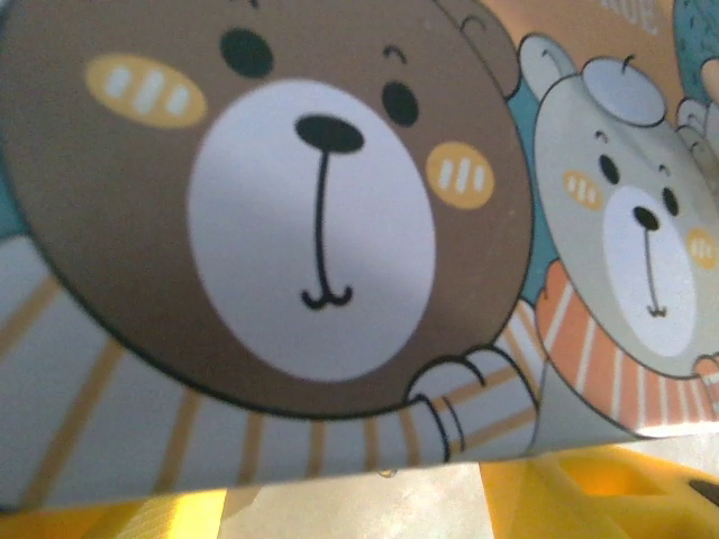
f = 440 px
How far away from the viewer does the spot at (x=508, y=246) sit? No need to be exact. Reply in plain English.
Estimated at 3 inches.

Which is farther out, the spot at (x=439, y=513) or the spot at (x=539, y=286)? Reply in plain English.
The spot at (x=439, y=513) lies farther out.

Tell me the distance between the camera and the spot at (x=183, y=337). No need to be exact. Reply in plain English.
I'd estimate 2 inches.

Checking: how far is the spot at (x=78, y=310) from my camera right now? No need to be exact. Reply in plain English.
2 inches, roughly.

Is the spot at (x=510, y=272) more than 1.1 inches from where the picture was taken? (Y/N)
Y.

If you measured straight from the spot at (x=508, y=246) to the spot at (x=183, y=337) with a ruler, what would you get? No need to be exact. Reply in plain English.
It's about 2 inches.

